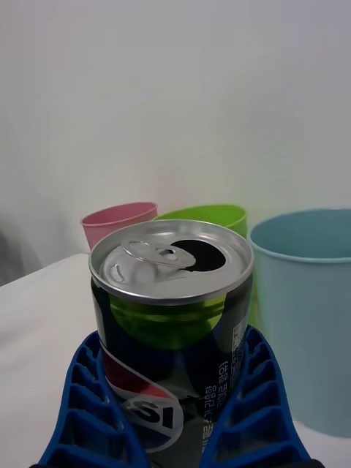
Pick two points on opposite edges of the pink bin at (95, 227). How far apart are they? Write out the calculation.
True span ≈ 16.3 cm
Edges: (85, 233), (152, 202)
Span in pixels = √((152 − 85)² + (233 − 202)²) = 74 px
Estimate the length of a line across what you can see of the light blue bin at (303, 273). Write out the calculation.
True span ≈ 26.1 cm
Edges: (299, 212), (299, 420)
Span in pixels = 420 − 212 = 208 px
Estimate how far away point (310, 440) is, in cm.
32.3
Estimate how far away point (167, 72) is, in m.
0.56
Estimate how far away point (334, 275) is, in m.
0.26
